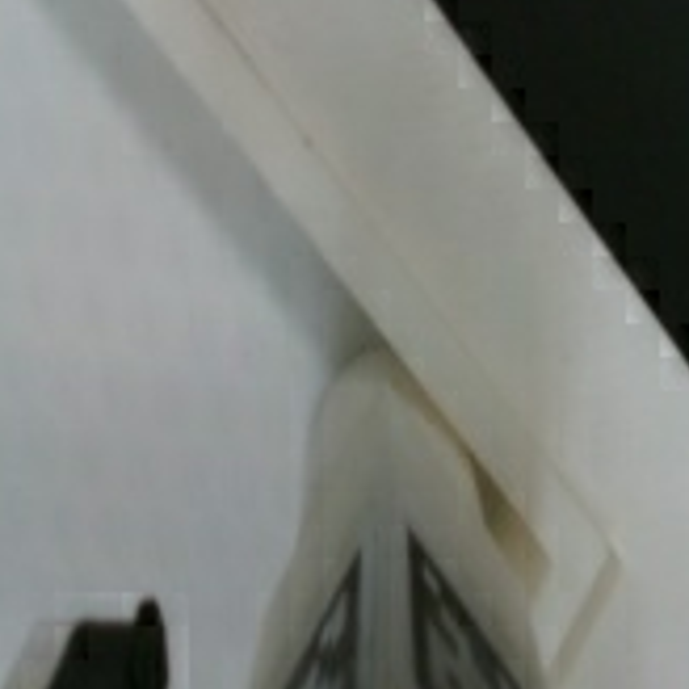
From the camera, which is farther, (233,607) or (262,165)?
(233,607)

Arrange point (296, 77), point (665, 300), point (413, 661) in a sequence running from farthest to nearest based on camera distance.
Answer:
point (665, 300), point (296, 77), point (413, 661)

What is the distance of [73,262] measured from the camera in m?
0.131

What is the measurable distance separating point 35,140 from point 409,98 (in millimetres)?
73

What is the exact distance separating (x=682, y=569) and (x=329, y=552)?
60mm

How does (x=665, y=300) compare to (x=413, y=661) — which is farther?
(x=665, y=300)

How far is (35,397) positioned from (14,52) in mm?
37

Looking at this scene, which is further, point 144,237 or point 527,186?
point 144,237

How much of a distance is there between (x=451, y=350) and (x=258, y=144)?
0.113ft

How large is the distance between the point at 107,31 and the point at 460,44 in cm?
6.7

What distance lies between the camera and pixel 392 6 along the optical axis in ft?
0.315

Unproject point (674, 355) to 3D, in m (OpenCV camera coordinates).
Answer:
(0.052, 0.001, 0.102)

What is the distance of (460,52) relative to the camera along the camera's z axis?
96 mm

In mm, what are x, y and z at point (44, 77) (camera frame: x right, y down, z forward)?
(-55, -28, 126)

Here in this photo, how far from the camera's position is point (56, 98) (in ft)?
0.416

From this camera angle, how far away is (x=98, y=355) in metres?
0.134

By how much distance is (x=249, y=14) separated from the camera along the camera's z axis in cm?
9.7

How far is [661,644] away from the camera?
109 millimetres

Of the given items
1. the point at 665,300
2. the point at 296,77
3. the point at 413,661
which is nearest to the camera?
the point at 413,661

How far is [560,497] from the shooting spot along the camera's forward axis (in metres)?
0.106

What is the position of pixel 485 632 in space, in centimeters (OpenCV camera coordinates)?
(1.8, 2.1, 8.5)

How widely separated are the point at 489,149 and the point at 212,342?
6.1 cm

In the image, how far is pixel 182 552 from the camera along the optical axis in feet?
0.457
